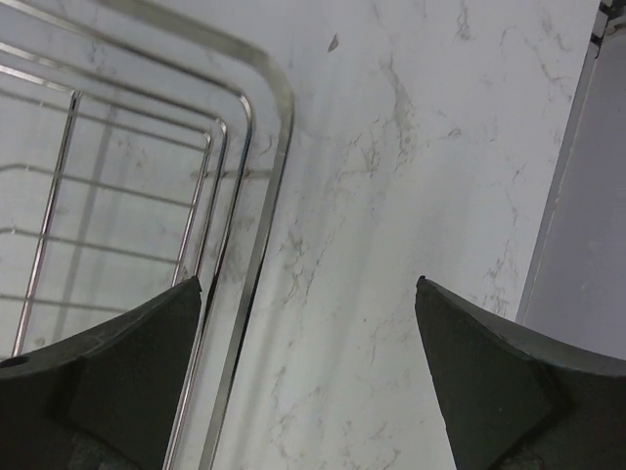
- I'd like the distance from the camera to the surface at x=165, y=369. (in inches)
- Approximately 4.5 in.
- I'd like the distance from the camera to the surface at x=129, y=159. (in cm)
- Approximately 20.9 cm.
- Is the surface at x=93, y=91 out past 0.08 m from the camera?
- Yep.
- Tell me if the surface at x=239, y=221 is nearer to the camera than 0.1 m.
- Nope.
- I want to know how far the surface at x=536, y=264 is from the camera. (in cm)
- Approximately 37.9 cm.
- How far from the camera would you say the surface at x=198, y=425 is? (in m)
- Approximately 0.240 m.
